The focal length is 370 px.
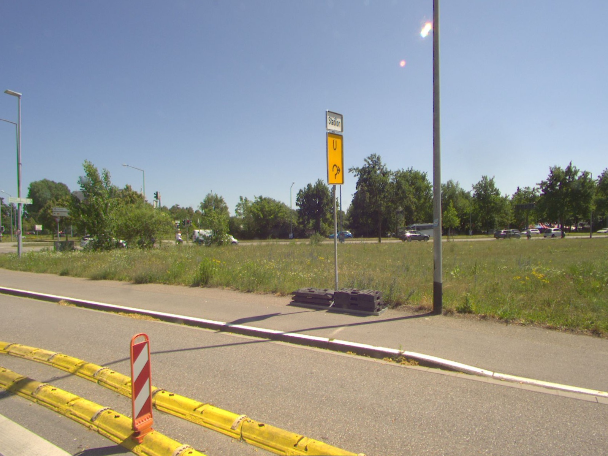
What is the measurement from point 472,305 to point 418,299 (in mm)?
1177

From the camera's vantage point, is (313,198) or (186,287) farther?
(313,198)

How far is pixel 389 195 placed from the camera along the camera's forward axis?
146ft

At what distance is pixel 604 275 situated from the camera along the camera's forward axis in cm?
873

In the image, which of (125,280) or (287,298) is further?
(125,280)

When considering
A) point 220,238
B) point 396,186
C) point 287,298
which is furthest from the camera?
point 396,186

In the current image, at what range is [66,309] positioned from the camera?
26.4ft

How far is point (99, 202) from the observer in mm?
25756

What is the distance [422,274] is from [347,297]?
5860 mm

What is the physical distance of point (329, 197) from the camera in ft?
233

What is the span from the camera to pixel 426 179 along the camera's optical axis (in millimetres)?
77324

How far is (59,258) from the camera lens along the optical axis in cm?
1849

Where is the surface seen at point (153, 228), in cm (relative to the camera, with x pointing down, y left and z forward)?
(7, 1084, 2721)

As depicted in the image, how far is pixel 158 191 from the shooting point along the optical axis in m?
44.3

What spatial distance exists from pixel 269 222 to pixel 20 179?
155 feet

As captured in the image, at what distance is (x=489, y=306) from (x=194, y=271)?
917cm

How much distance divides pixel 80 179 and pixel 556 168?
60411mm

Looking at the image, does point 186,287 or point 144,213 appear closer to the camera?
point 186,287

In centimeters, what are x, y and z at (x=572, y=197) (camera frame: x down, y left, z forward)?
(-412, -3736, 5091)

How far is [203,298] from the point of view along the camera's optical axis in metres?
8.24

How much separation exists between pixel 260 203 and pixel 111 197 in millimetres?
43725

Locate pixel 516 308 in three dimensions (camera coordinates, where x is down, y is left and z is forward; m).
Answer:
(1.36, -3.73, 6.41)

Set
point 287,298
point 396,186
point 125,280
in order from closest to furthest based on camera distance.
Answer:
point 287,298 < point 125,280 < point 396,186
